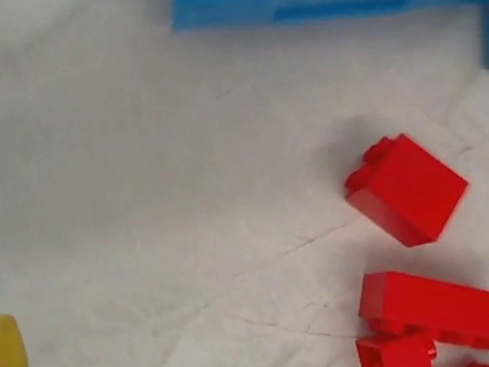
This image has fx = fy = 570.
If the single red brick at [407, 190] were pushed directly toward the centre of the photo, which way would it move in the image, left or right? Left.
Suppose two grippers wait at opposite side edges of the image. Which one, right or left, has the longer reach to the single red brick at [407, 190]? Left.
